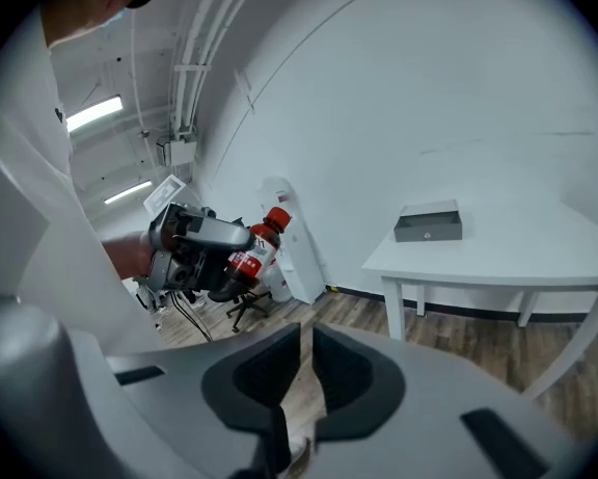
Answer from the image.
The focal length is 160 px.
### The surface at 288,266 — depth (cm)? Reply in plain English.
Close to 133.3 cm.

### What's the camera's distance to the surface at 410,322 (cm)? Reply in plain English.
Around 81.2 cm.

### The surface at 228,324 — depth (cm)? Reply in plain English.
152.4 cm, roughly.

### Estimate the distance between the camera and the surface at 399,166. (in cm) Reply in plain English.
The depth is 67.3 cm.

### Quick one: depth of the surface at 257,255 (cm)? Reply in plain English.
About 16.8 cm.

### Could you estimate how far the surface at 286,331 is from the camera (cm)? Reply in plain English.
The depth is 9.2 cm.

